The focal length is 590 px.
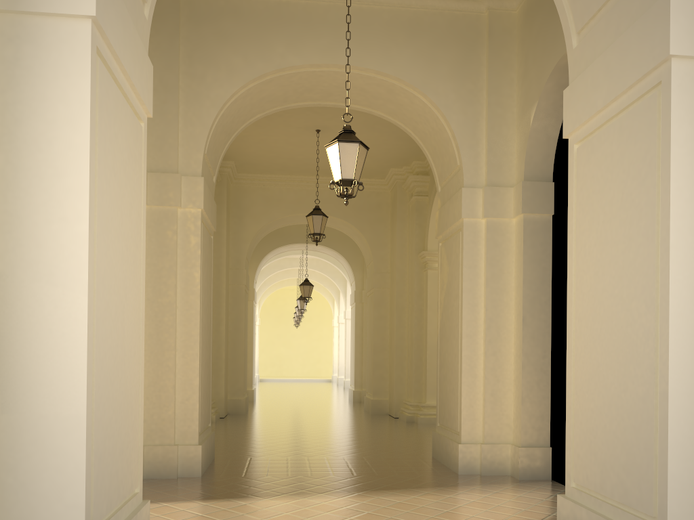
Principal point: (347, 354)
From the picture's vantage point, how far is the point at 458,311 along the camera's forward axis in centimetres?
849

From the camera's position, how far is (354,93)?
899cm

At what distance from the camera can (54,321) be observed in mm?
3431

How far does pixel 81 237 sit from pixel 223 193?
12522 millimetres

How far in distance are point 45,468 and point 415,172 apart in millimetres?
13424

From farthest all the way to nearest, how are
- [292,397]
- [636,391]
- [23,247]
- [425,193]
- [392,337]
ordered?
[292,397]
[392,337]
[425,193]
[636,391]
[23,247]

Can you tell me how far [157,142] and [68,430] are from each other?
5477 mm

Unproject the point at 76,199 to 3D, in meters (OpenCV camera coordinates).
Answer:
(-1.57, -0.90, 3.45)

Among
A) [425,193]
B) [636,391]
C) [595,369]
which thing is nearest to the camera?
[636,391]

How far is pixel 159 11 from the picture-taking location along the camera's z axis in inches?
307

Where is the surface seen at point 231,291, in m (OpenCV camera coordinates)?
(-3.18, -1.74, 16.35)

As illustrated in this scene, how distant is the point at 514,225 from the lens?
827cm

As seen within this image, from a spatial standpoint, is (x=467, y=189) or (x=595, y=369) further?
(x=467, y=189)

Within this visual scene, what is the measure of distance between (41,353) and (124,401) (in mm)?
919

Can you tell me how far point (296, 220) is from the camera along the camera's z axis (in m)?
17.4

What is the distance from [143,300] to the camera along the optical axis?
4.79m

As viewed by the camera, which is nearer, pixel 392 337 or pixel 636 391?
pixel 636 391

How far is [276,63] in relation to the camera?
8039 mm

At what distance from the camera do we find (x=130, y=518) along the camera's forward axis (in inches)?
171

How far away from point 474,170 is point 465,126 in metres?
0.62

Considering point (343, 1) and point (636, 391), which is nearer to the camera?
point (636, 391)

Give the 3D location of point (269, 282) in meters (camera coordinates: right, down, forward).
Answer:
(-4.41, -4.13, 33.71)

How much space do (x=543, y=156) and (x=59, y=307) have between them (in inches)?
263
